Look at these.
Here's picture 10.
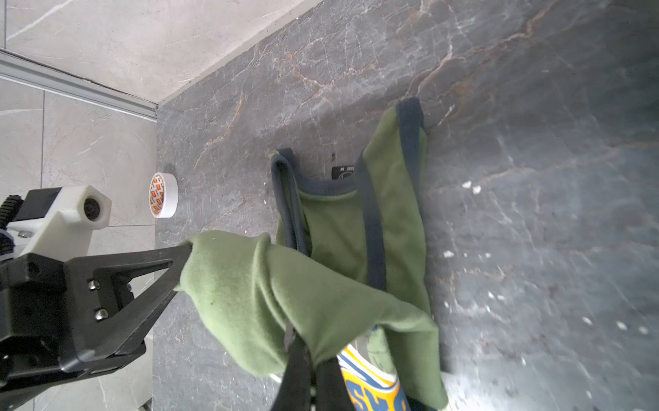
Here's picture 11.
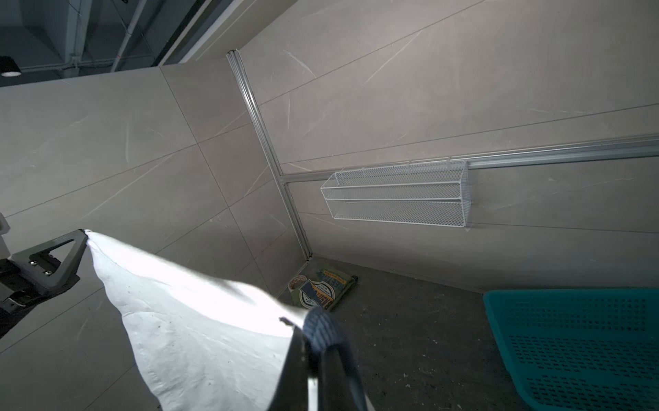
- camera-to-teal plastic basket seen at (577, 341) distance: 56.0 cm.
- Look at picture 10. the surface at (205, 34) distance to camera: 34.8 cm.
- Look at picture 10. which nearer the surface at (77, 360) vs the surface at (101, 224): The surface at (77, 360).
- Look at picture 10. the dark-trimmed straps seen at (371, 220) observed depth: 21.2 cm.
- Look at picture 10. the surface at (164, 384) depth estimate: 50.1 cm.
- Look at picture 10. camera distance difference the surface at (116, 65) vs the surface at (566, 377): 28.7 cm.
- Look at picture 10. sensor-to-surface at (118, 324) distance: 15.6 cm.
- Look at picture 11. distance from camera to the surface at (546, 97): 45.7 cm.
